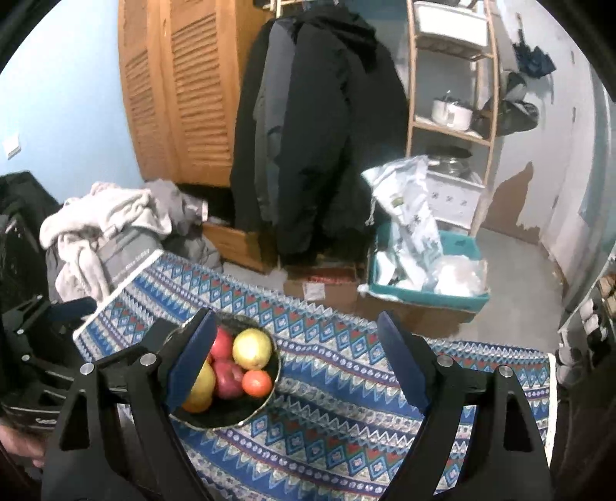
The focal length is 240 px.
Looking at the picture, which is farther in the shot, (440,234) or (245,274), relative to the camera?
(245,274)

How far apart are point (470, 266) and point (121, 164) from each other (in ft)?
4.991

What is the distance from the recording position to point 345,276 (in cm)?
85.9

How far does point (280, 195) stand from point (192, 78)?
56.0 cm

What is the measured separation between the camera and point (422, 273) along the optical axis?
0.585 metres

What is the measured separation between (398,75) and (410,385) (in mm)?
992

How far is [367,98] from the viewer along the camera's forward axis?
0.517 meters

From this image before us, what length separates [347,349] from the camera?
40.3cm

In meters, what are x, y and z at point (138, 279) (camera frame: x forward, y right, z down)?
(0.548, -0.439, 0.084)

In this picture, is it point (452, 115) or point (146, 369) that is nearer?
point (146, 369)

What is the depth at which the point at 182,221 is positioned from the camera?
88.1 cm

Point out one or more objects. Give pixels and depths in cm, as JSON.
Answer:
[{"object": "bowl", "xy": [250, 412], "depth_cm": 29.0}]

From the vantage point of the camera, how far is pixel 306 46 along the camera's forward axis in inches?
17.09

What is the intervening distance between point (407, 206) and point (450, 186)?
0.684 ft

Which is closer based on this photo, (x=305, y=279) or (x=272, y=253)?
(x=305, y=279)

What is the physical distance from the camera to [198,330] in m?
0.091

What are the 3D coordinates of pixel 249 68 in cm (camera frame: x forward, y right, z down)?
(54.2, -14.3, -53.1)

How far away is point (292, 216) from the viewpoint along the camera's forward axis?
2.115 feet
